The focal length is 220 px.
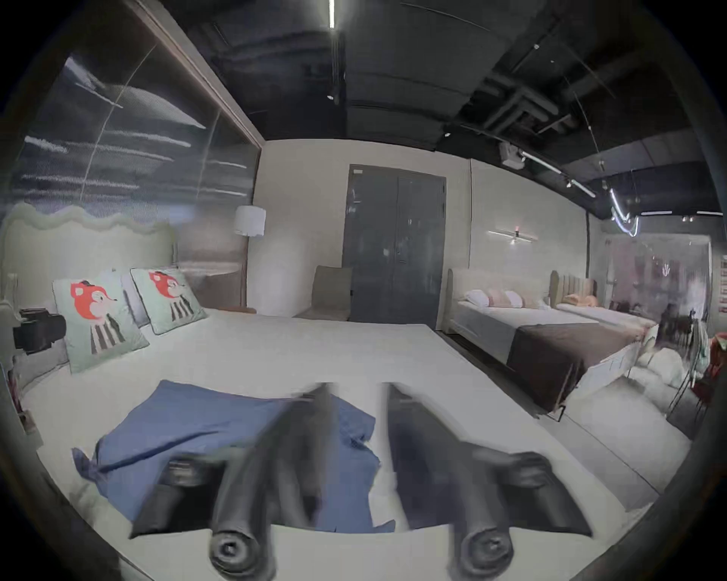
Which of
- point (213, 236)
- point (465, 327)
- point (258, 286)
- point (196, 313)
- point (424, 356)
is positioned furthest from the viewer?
point (258, 286)

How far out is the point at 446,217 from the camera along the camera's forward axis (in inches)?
114.82

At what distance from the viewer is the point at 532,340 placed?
1297mm

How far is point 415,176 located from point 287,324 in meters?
2.755

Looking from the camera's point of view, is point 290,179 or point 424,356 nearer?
point 424,356

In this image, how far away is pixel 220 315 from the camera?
1.204m

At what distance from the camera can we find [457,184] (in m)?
2.860

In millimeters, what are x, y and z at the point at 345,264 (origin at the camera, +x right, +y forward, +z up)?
(-251, 2898, 369)

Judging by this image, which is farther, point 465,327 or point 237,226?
point 465,327

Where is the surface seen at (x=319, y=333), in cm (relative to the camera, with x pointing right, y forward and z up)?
(-23.3, 111.4, -22.0)

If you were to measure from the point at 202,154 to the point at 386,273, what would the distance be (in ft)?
8.751

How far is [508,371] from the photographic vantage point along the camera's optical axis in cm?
161.2

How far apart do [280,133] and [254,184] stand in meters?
0.935

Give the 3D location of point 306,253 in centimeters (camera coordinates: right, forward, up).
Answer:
(-76.7, 281.9, 51.6)

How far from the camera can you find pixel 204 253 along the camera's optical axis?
1.789 m

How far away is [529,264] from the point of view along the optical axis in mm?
3062

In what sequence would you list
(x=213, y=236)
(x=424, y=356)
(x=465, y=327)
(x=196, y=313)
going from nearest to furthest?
(x=424, y=356) < (x=196, y=313) < (x=213, y=236) < (x=465, y=327)

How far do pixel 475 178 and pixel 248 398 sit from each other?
379.1cm

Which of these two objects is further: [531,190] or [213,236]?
[531,190]

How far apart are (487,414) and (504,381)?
140.7cm

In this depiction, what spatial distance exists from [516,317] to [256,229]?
9.500 ft

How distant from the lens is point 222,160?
1.761m

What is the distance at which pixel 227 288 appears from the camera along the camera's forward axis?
90.91 inches
